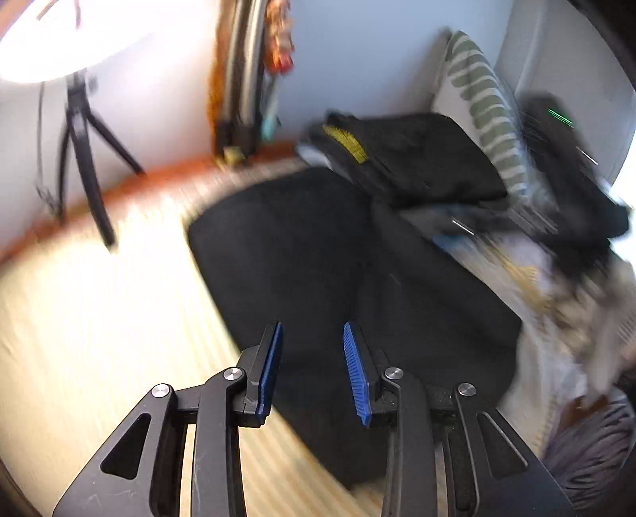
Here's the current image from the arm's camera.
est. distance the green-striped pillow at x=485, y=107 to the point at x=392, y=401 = 0.696 m.
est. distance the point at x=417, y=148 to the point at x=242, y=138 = 0.238 m.
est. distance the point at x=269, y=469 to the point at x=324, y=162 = 0.333 m.
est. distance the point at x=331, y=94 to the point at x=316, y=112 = 0.051 m.
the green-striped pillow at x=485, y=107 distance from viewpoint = 0.412 m.
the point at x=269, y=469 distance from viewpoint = 0.108 m.
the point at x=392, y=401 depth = 0.065 m.
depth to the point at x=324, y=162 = 0.310 m.
